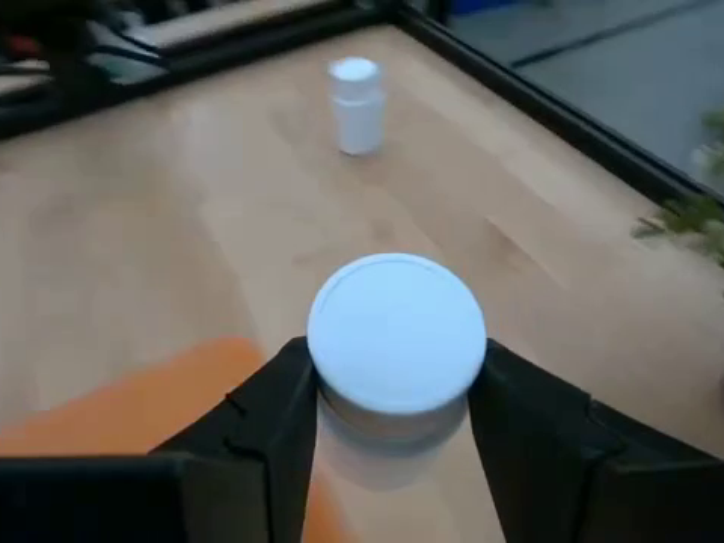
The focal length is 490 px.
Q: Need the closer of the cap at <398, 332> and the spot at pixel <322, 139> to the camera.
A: the cap at <398, 332>
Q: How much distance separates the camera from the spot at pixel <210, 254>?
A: 36.0cm
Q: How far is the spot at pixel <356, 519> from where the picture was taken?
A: 24.0cm
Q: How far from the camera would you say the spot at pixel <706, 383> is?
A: 27.8cm
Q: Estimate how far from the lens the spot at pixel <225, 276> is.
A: 34.5cm
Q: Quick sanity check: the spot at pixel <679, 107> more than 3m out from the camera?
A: no
